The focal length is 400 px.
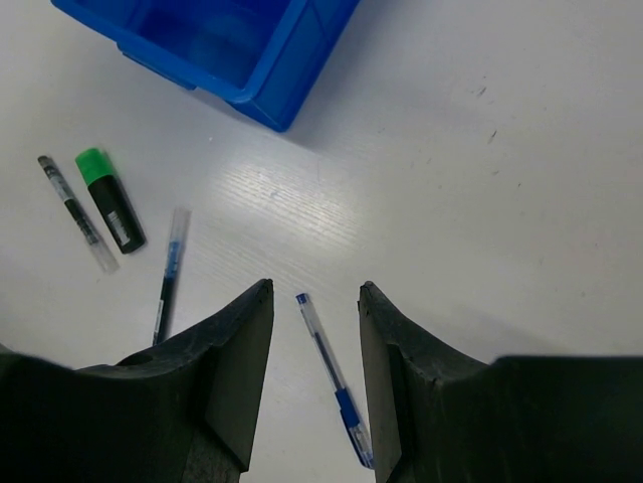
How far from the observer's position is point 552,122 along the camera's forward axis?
0.980 ft

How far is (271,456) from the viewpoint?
334 millimetres

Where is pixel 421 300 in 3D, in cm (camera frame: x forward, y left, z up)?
(31.3, -7.2, -4.9)

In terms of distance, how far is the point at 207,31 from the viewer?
36.3 centimetres

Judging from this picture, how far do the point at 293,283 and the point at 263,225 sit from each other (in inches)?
2.23

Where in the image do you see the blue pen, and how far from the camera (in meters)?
[334,375], 0.325 meters

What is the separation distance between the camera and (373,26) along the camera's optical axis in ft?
1.090

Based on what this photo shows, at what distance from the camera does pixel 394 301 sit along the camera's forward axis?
0.318 metres

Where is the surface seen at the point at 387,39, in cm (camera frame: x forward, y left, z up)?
(32.9, -4.8, 16.7)

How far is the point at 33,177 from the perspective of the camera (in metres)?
0.401

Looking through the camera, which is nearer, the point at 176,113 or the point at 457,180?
the point at 457,180

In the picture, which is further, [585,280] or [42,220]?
[42,220]

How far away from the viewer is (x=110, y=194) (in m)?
0.363

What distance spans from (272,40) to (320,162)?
0.347 ft

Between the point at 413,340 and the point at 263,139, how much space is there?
29.3cm

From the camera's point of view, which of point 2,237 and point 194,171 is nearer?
point 194,171

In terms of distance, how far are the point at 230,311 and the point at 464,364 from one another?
0.210 feet

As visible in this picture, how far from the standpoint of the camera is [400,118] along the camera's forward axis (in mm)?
324
